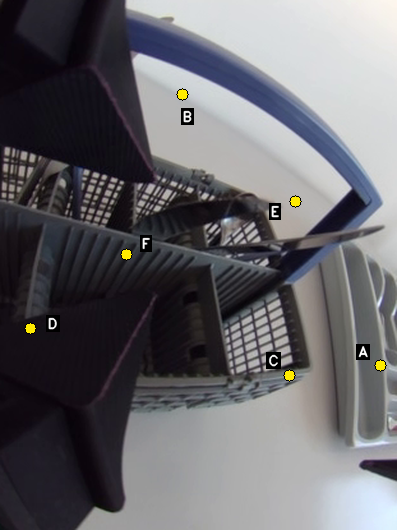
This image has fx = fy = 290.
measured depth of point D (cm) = 7.8
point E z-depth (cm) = 56.5
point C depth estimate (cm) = 15.3
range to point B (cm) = 56.0
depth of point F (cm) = 15.8
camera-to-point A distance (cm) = 34.0
